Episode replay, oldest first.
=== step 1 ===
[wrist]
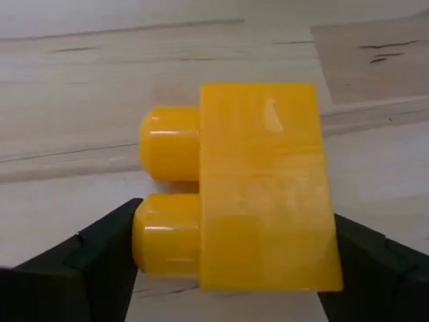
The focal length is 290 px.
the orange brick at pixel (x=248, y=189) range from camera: 3 in
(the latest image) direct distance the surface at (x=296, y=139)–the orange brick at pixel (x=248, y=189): 1 in
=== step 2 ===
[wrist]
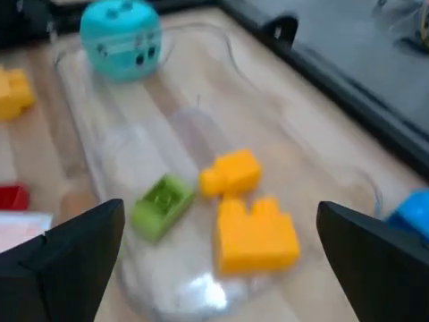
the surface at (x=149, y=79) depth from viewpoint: 16 in
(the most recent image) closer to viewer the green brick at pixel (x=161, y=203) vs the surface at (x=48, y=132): the green brick at pixel (x=161, y=203)
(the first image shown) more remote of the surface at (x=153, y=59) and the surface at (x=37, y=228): the surface at (x=153, y=59)
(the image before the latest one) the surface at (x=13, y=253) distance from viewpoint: 4 in
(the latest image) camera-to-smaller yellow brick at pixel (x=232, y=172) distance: 11 in
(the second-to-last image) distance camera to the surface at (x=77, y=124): 5 in
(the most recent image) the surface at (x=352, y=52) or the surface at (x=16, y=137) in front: the surface at (x=16, y=137)
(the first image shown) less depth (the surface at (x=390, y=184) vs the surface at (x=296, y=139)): the surface at (x=296, y=139)
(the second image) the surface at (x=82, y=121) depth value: 14 in
